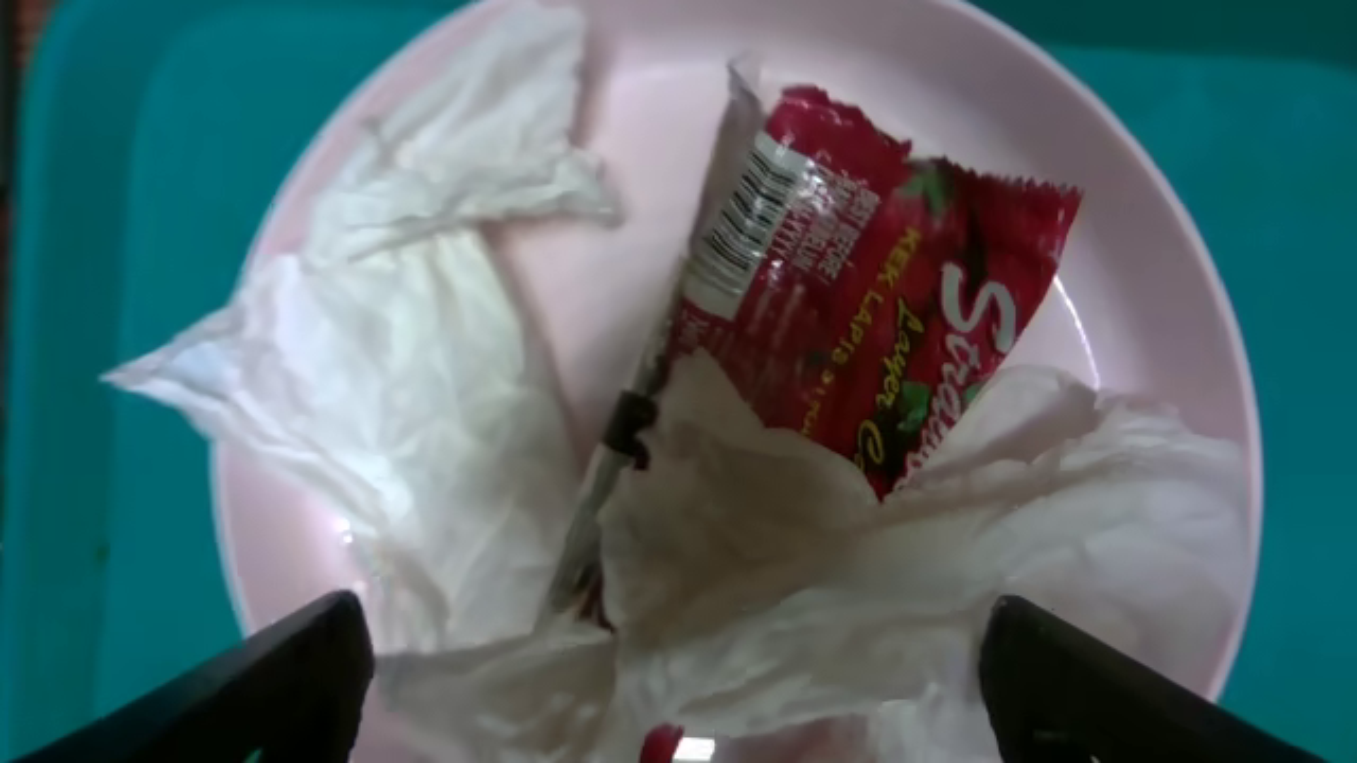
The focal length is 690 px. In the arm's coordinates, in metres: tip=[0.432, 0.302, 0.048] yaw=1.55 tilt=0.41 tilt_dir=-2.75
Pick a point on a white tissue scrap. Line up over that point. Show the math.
White tissue scrap: pixel (361, 371)
Spot straight below the gripper: (682, 605)
Gap right in the picture ≈ -0.073 m
Gap up in the picture ≈ 0.033 m
Picture right, in the arm's axes = (cos(yaw), sin(yaw)) = (cos(1.55), sin(1.55)) = (0.021, 1.000)
Picture up, in the arm's axes = (-sin(yaw), cos(yaw)) = (-1.000, 0.021)
Move = gap right × picture right + gap up × picture up = -0.073 × (0.021, 1.000) + 0.033 × (-1.000, 0.021) = (-0.035, -0.072) m
Target = tip + move = (0.432, 0.302) + (-0.035, -0.072) = (0.397, 0.230) m
Distance to move = √((-0.035)² + (-0.072)²) = 0.080 m
Lined up already (within 0.02 m)? 0.080 ≥ 0.02, so no
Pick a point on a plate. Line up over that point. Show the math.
Plate: pixel (955, 83)
Spot straight below the gripper: (682, 605)
Gap right in the picture ≈ 0.041 m
Gap up in the picture ≈ 0.083 m
Picture right, in the arm's axes = (cos(yaw), sin(yaw)) = (cos(1.55), sin(1.55)) = (0.021, 1.000)
Picture up, in the arm's axes = (-sin(yaw), cos(yaw)) = (-1.000, 0.021)
Move = gap right × picture right + gap up × picture up = 0.041 × (0.021, 1.000) + 0.083 × (-1.000, 0.021) = (-0.082, 0.043) m
Target = tip + move = (0.432, 0.302) + (-0.082, 0.043) = (0.350, 0.345) m
Distance to move = √((-0.082)² + 0.043²) = 0.093 m
Lined up already (within 0.02 m)? 0.093 ≥ 0.02, so no
